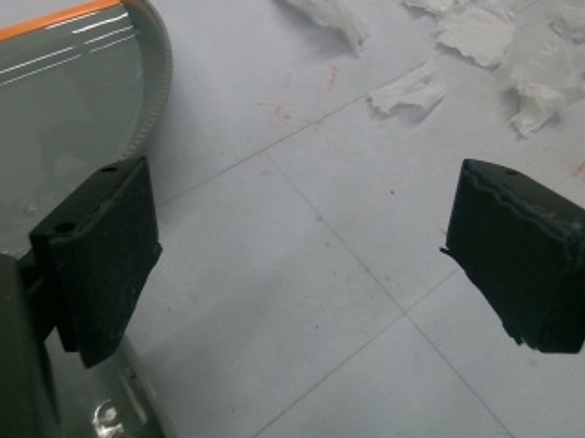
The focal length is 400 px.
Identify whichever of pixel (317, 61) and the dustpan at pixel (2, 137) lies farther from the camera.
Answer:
When pixel (317, 61) and the dustpan at pixel (2, 137) are compared by camera distance, the farther is pixel (317, 61).
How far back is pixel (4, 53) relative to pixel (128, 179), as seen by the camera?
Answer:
The extra depth of pixel (4, 53) over pixel (128, 179) is 4.1 inches.
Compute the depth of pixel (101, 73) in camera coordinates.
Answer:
In camera coordinates, pixel (101, 73) has a depth of 7.7 inches.
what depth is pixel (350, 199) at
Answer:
The depth of pixel (350, 199) is 6.8 inches.
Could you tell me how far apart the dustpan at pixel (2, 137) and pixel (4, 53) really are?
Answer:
The Euclidean distance from the dustpan at pixel (2, 137) to pixel (4, 53) measures 2.1 inches.
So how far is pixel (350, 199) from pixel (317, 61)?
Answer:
The distance of pixel (350, 199) from pixel (317, 61) is about 3.5 inches.
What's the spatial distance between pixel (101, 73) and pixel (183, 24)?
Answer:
distance from pixel (101, 73) to pixel (183, 24) is roughly 2.2 inches
